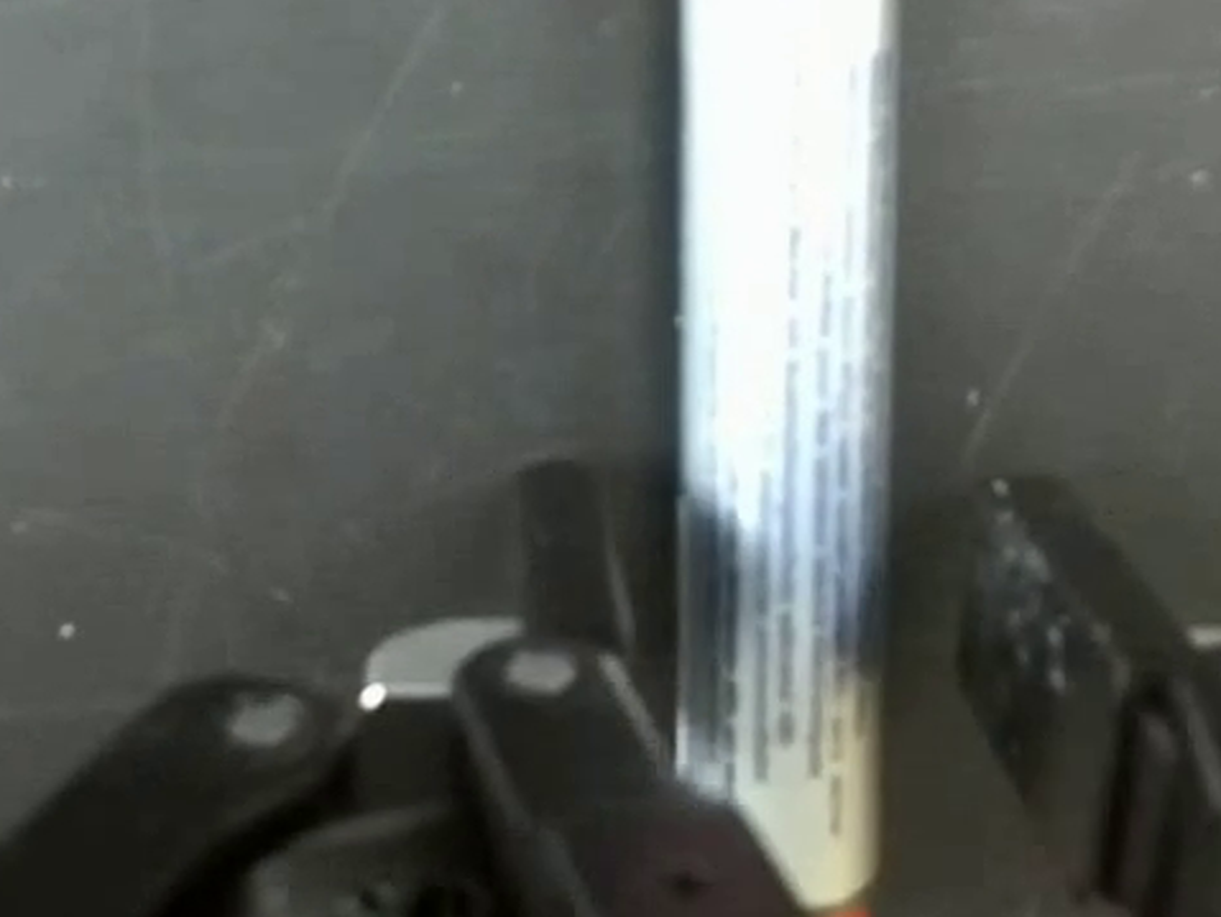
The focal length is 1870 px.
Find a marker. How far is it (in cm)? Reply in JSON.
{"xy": [782, 223], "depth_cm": 15.6}
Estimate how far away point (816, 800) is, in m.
0.17
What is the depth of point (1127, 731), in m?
0.14
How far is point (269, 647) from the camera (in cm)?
18.1
